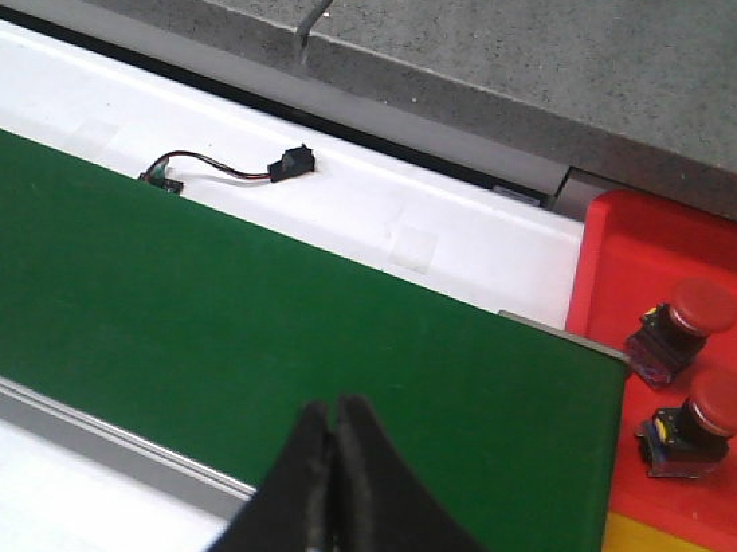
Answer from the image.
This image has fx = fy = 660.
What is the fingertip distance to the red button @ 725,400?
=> 31.6 cm
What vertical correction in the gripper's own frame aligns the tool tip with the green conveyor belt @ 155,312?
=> down by 7.9 cm
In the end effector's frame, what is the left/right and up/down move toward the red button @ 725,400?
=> right by 20.5 cm; down by 11.7 cm
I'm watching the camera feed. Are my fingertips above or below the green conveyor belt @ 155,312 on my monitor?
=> below
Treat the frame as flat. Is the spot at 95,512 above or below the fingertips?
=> below
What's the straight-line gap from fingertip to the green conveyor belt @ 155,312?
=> 27.0 cm
